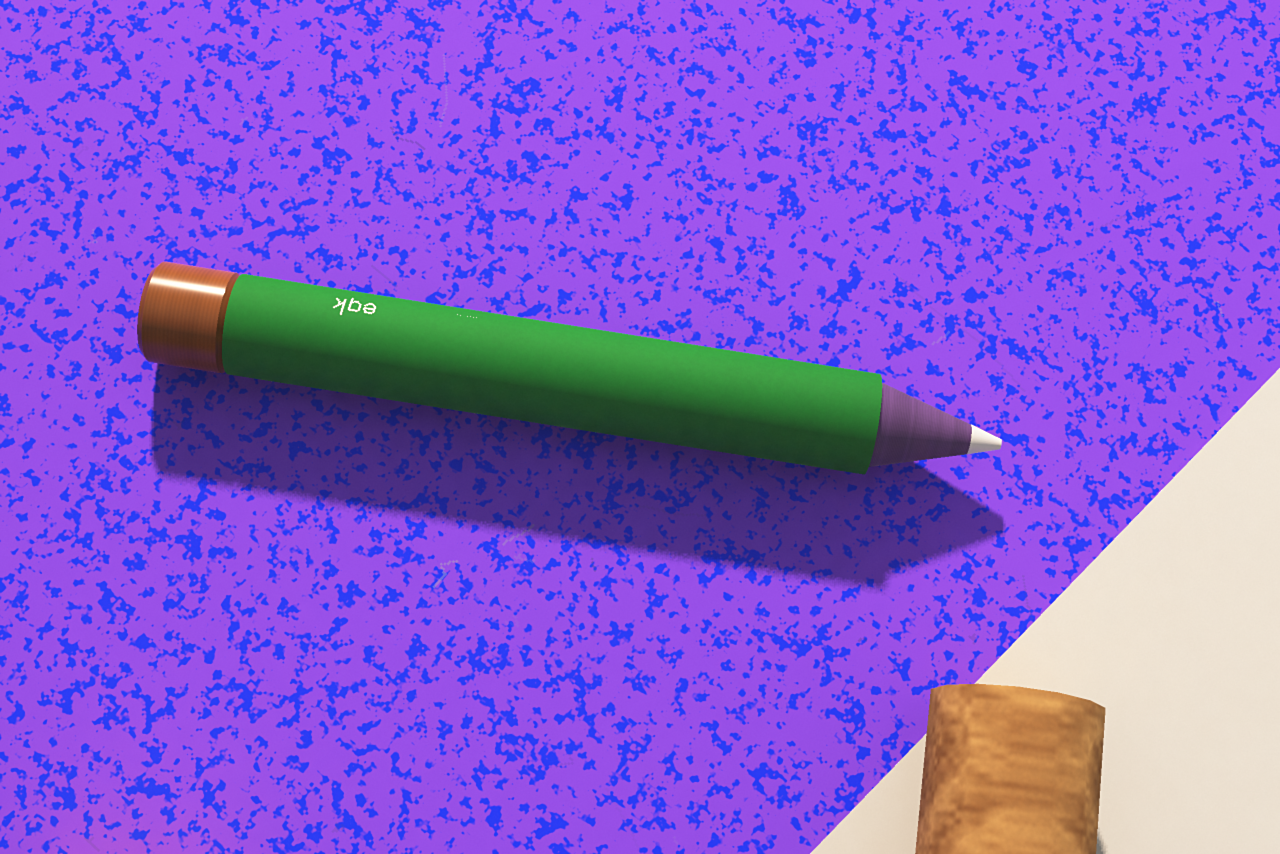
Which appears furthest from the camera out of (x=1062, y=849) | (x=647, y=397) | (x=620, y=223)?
(x=620, y=223)

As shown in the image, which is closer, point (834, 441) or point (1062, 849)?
point (1062, 849)

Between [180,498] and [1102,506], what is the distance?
14.3 cm

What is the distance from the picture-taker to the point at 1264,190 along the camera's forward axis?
0.30 m

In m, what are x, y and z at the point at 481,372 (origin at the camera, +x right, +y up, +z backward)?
(-0.024, 0.008, -0.266)

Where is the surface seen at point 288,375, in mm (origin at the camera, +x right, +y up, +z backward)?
(-53, 8, -269)

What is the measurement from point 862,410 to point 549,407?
0.05 meters

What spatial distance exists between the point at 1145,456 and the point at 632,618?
0.09 metres

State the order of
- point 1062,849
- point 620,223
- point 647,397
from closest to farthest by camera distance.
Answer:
point 1062,849 → point 647,397 → point 620,223

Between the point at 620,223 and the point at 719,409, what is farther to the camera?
the point at 620,223

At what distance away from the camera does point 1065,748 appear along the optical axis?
24.4cm

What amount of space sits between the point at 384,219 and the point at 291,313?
0.03 m

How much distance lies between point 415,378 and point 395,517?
0.02 m

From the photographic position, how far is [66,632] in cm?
26.7

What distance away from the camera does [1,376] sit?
10.93 inches

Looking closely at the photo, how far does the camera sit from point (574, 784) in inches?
10.39

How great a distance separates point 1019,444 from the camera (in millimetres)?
282

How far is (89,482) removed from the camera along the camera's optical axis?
274mm

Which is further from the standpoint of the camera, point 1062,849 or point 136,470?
point 136,470

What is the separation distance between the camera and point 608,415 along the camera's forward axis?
10.53 inches

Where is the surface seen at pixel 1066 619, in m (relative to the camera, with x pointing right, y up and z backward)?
(0.065, -0.029, -0.274)

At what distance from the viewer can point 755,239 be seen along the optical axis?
29.0cm

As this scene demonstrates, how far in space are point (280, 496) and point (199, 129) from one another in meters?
0.06
